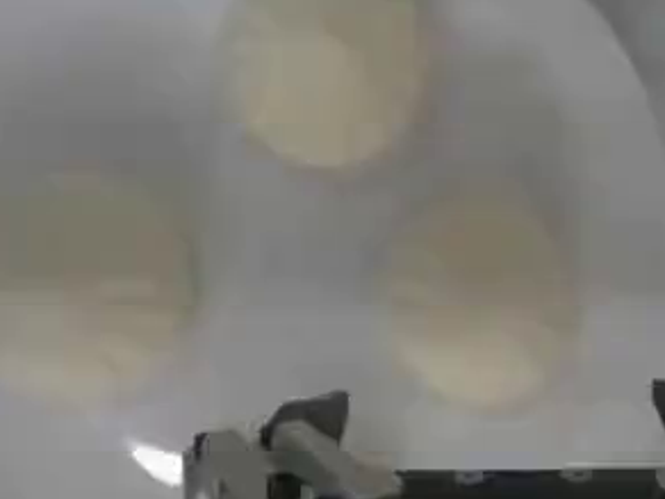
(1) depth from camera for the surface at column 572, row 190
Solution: 29.5 cm
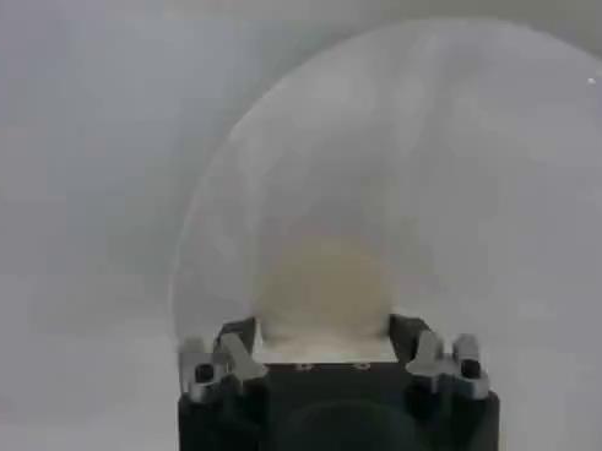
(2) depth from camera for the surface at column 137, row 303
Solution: 23.0 cm
